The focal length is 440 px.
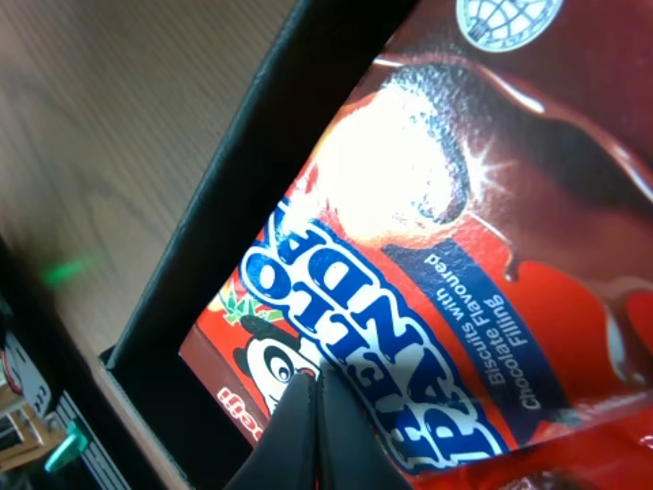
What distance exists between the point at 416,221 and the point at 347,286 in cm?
1.9

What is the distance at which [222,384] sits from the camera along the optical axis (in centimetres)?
11.5

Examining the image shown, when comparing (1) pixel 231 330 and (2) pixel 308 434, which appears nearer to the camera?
(2) pixel 308 434

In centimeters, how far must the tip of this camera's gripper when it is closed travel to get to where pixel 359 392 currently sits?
1.4

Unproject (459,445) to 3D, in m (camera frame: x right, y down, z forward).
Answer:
(0.023, 0.035, 0.079)

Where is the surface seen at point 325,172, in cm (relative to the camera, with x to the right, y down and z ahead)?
(0.0, -1.1, 6.9)

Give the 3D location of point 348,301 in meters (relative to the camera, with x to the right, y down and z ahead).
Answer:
(0.004, 0.010, 0.078)

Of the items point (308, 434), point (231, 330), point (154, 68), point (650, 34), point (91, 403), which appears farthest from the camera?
point (91, 403)

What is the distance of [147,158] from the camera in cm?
22.1

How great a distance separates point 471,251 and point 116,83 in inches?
8.46

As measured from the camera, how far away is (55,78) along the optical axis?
24.5cm

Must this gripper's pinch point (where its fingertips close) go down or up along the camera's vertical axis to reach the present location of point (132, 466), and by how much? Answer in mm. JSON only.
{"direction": "down", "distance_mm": 141}

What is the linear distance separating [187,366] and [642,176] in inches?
4.75

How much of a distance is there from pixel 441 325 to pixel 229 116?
0.466 ft

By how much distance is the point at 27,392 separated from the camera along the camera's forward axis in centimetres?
37.7

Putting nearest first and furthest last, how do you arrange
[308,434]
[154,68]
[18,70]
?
[308,434], [154,68], [18,70]

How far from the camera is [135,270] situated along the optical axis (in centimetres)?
26.2

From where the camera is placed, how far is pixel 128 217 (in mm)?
248

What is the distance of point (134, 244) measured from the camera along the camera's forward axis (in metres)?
0.25

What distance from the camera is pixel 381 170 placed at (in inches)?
2.52

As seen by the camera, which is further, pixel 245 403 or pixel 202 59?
pixel 202 59

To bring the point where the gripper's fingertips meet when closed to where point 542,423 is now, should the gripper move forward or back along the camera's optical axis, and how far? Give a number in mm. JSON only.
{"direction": "back", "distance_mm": 27}

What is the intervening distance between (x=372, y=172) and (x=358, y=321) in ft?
0.09

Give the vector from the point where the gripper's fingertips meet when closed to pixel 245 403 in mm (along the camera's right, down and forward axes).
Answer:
(-17, 6, 18)

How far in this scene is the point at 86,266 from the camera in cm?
29.8

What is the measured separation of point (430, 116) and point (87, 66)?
0.756ft
